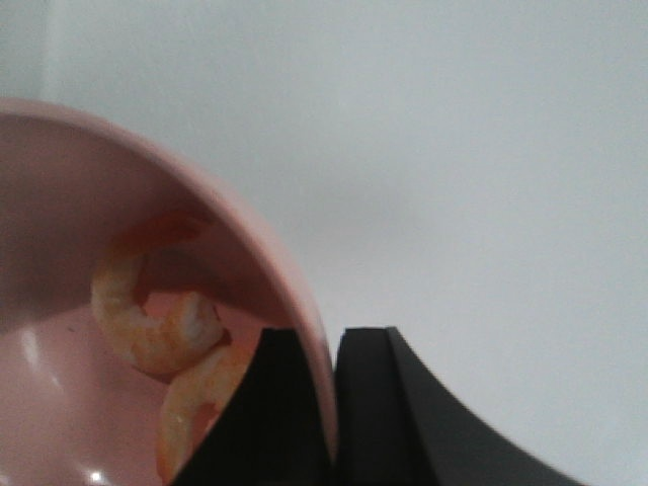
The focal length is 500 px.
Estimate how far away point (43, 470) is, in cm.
15.4
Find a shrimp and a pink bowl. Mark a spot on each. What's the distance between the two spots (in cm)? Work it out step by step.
Shrimp: pixel (208, 384), depth ≈ 16.0 cm
Pink bowl: pixel (79, 179), depth ≈ 14.0 cm
Offset across the image ≈ 7.0 cm
Depth offset = 16.0 - 14.0 = 2.0 cm
Distance = √(offset across the image² + depth offset²) = √(7.0² + 2.0²) = 7.3 cm
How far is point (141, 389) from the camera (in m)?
0.17
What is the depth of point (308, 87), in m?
0.23
